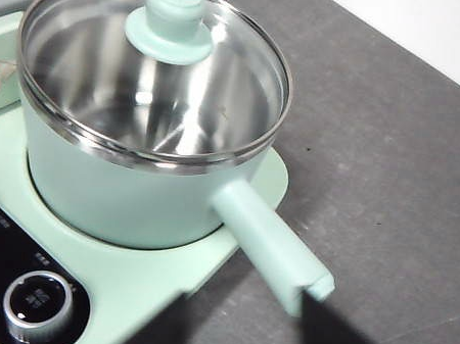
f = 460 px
Input: The lid at column 137, row 110 is the target. How far do I shift sideways and vertically to align, in inches? Count right and down as positive.
Output: (-2.6, -0.6)
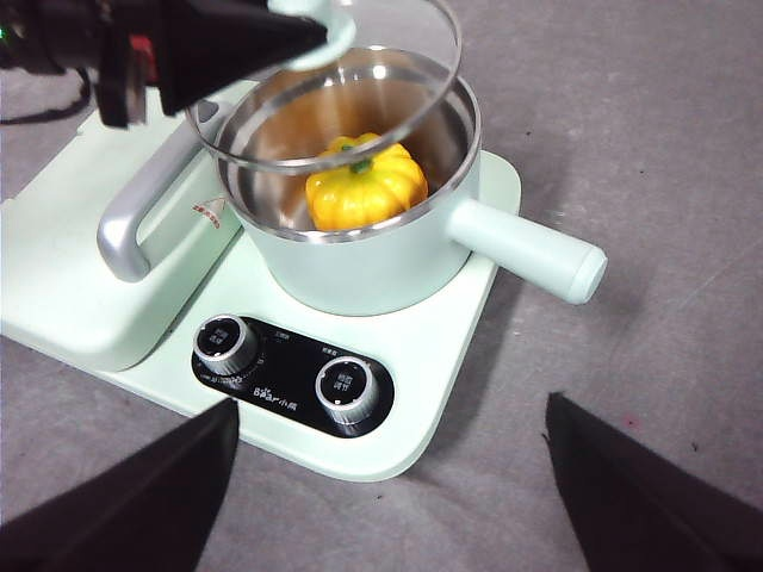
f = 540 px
Input: The lid at column 361, row 56 is the target. How far do I shift sideways and vertically to align, in inches? Positive means right and down.
Output: (-0.8, -3.3)
